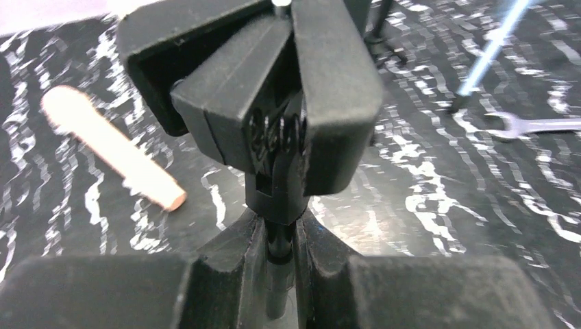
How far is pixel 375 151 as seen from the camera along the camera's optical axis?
34.1 cm

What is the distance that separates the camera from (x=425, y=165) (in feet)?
1.087

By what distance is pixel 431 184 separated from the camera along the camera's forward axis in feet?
1.052

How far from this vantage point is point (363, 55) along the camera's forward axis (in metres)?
0.061

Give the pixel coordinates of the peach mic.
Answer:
[113,147]

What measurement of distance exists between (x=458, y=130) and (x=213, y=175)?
0.295 metres

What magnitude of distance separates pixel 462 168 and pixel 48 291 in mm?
372

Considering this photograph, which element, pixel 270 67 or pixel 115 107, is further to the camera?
pixel 115 107

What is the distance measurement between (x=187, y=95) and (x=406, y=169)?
31.1 cm

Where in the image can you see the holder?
(274, 138)

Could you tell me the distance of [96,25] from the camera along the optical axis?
0.484m

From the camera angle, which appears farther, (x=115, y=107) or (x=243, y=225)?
(x=115, y=107)

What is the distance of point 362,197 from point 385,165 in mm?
48

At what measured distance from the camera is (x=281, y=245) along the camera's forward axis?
0.399ft

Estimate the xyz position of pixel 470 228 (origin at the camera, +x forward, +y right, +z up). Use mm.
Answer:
(298, 188, -62)

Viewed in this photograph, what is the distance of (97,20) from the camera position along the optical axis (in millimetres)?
489

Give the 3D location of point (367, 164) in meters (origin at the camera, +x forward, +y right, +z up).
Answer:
(0.334, 0.093, 0.004)

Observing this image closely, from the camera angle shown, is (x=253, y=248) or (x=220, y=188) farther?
(x=220, y=188)

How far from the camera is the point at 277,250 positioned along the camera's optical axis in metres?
0.123
